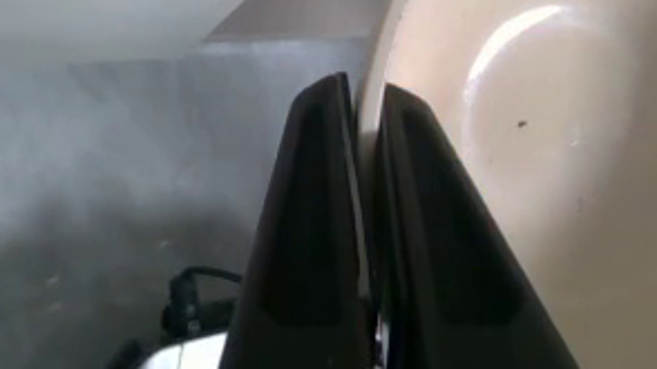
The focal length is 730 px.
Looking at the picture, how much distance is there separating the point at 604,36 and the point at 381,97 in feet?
0.29

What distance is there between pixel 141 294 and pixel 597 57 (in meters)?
0.69

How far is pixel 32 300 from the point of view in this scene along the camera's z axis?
745 millimetres

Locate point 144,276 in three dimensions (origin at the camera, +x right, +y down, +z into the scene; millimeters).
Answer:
(-203, 99, 800)

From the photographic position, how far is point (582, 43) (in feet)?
0.57

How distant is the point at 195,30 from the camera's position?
2.099 ft

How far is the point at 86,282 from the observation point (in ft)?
2.53

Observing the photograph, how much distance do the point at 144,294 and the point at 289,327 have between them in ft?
2.48

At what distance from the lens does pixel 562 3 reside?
169mm

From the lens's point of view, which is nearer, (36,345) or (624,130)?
(624,130)

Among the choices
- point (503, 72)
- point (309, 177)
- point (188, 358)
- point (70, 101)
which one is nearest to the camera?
point (309, 177)

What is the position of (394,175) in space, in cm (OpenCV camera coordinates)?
(0.9, -0.1, 9.8)

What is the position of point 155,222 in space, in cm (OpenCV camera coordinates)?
(-19.3, 4.1, 80.9)

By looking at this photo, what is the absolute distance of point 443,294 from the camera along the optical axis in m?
0.09

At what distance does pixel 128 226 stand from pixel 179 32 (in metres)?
0.25

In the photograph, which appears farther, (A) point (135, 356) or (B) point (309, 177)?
(A) point (135, 356)

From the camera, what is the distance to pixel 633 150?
179 mm

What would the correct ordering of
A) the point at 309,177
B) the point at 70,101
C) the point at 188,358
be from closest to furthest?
the point at 309,177 → the point at 188,358 → the point at 70,101

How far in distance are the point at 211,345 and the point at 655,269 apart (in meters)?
0.46

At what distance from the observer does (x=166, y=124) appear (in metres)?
0.82

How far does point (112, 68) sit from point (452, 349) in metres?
0.77

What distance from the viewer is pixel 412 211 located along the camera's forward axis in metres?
0.09

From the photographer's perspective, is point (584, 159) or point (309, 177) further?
point (584, 159)
